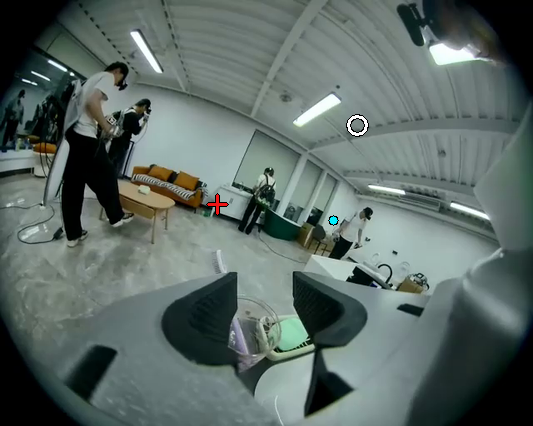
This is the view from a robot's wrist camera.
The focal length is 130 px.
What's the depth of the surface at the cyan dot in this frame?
4.34m.
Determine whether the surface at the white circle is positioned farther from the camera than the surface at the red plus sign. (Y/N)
N.
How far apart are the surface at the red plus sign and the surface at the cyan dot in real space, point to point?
3.96m.
